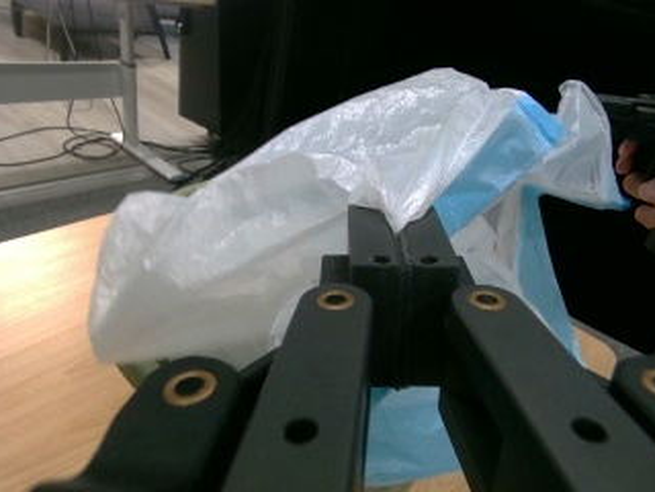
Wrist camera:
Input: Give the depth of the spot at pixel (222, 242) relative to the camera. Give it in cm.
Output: 14.3 cm from the camera.
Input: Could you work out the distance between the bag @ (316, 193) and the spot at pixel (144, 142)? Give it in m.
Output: Just about 2.258 m.
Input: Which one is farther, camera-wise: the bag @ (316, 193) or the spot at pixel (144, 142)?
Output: It would be the spot at pixel (144, 142).
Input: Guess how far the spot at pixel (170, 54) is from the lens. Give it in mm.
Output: Close to 3473 mm.
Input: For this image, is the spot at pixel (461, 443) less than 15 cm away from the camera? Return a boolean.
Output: True
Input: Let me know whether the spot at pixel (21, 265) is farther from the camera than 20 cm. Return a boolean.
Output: True
